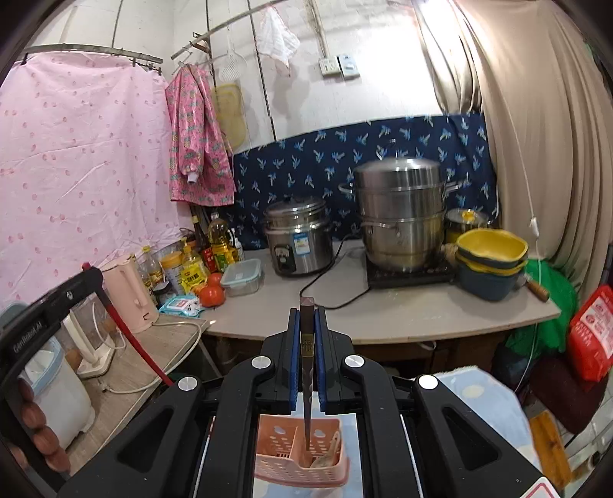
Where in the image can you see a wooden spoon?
(328, 453)

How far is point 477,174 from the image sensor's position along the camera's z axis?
704 mm

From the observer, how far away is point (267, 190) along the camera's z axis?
3.485ft

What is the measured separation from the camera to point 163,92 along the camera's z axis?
2.655 ft

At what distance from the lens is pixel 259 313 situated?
698 millimetres

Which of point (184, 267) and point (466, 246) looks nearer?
point (466, 246)

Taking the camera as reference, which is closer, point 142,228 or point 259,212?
point 142,228

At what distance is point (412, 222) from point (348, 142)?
48.5cm

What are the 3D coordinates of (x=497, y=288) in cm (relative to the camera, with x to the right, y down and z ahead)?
(49.9, 8.2, 47.8)

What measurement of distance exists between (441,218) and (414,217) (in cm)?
10.7

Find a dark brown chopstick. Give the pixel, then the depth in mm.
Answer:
[307,384], 114 mm

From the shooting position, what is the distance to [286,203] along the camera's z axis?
851 millimetres

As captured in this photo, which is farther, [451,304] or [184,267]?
[184,267]

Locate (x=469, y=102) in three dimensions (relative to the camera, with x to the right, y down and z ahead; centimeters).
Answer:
(68.1, -65.2, 66.3)

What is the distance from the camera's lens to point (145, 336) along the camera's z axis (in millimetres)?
602

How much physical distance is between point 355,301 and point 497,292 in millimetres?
419

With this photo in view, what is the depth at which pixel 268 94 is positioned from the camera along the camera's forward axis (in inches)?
37.70

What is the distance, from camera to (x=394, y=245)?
25.04 inches

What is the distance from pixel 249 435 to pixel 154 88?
134.7cm
